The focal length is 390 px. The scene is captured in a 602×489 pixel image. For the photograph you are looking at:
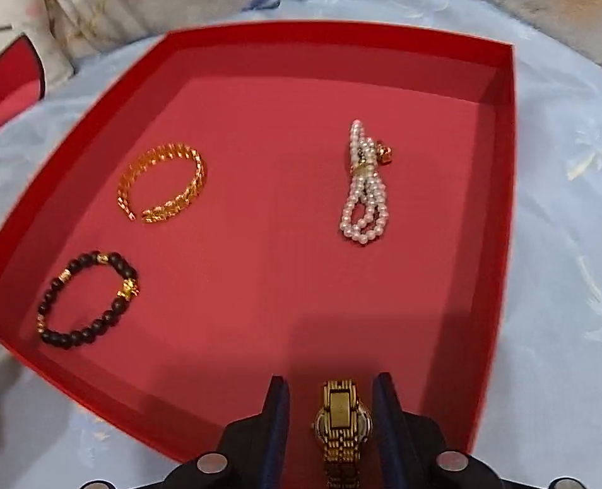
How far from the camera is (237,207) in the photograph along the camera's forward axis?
20.7cm

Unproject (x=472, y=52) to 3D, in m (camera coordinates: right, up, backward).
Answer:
(0.097, 0.117, -0.195)

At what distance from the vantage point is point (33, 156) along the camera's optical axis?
0.319 m

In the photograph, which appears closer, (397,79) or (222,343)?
(222,343)

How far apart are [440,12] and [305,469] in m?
0.298

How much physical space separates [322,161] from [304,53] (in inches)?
3.60

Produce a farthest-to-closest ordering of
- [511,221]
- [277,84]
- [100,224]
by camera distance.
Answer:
[277,84] → [100,224] → [511,221]

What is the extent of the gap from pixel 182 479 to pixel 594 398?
0.159m

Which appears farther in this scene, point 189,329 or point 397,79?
point 397,79

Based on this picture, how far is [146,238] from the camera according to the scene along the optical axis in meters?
0.208

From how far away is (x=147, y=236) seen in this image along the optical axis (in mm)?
208

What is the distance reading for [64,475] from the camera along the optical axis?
134mm

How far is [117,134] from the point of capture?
24.4 cm

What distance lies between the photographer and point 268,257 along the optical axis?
186 millimetres

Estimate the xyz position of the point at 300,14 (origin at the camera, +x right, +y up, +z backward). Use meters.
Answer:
(-0.004, 0.195, -0.289)

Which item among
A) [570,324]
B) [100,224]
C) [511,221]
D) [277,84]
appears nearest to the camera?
[511,221]

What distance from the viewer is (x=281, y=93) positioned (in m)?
0.258

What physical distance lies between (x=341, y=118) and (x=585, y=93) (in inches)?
6.51

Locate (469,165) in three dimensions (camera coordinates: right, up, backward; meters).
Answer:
(0.089, 0.045, -0.195)

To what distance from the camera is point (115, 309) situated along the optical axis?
181mm

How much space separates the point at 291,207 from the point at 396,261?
0.061 metres

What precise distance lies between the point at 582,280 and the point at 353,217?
4.69 inches

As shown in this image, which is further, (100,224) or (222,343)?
(100,224)
